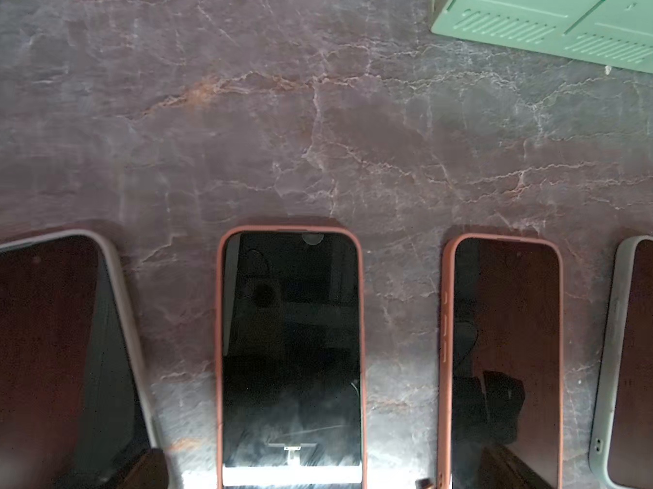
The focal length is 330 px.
Operator: Measure how far the phone seen at (292,463) sits above or below the gripper's centerline in the wrist view.
Robot: down: 6.4 centimeters
Operator: In which lateral direction, left or right, does the phone seen at (292,463) sit relative to the gripper?
Robot: left
Operator: How far is the phone seen at (292,463) beyond where the jaws currently end, along the gripper axis?
Robot: 4.4 centimeters
